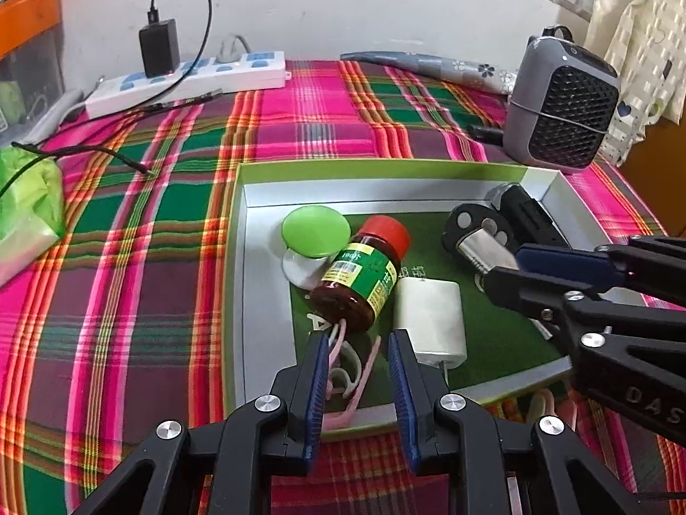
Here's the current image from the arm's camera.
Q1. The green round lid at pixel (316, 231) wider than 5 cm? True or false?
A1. false

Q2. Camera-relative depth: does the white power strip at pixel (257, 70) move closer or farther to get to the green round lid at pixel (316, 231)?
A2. closer

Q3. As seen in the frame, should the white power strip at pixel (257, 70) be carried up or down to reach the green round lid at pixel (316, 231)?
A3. down

